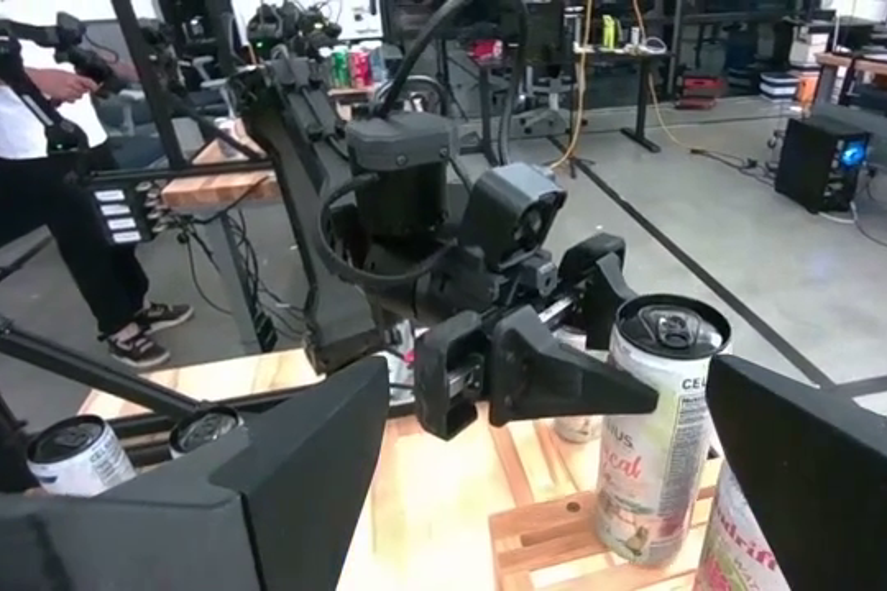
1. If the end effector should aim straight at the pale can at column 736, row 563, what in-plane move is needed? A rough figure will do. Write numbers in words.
Right by nine centimetres, then down by fourteen centimetres.
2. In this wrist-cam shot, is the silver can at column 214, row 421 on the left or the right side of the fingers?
Left.
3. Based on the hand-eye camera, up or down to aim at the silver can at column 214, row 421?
Down.
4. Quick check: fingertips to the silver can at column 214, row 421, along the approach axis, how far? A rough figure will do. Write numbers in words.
Twenty-nine centimetres.
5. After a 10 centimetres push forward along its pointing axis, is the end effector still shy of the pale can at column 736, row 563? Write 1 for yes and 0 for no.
0
